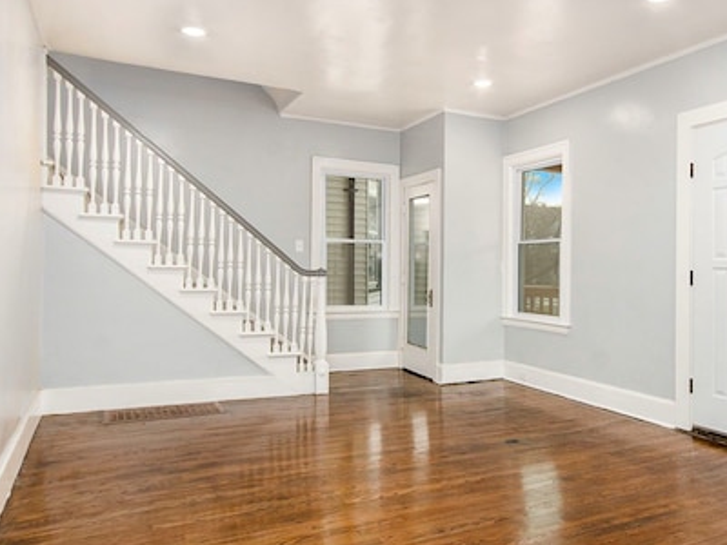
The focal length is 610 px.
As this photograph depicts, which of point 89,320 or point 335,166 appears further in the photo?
point 335,166

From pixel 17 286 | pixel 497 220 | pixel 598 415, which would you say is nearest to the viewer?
pixel 17 286

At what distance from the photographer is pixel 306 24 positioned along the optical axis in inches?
158

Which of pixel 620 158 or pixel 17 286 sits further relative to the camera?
pixel 620 158

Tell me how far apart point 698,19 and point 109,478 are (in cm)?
431

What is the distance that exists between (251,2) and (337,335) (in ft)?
12.2

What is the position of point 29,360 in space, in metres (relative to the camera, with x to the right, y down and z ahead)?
(-2.15, 0.57, 4.26)

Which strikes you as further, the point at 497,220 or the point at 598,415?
the point at 497,220

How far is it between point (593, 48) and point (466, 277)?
8.13ft

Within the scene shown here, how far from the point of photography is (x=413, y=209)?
653 cm

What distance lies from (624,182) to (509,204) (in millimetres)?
1489

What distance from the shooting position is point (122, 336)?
506 cm

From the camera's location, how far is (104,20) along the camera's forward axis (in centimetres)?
421

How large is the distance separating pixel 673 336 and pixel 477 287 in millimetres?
2132

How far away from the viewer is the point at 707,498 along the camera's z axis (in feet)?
9.31

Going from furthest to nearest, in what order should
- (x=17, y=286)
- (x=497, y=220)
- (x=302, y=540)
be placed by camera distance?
(x=497, y=220)
(x=17, y=286)
(x=302, y=540)

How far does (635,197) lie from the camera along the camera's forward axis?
4.44m

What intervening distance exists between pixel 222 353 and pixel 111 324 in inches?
34.5

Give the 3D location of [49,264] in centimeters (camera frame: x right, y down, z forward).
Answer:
(-231, -6, 485)

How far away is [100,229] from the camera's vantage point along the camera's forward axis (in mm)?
4941

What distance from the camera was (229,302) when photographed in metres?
5.32

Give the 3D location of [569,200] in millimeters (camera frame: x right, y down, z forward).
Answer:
(1804, -629, 5113)

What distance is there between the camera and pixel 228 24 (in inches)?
162
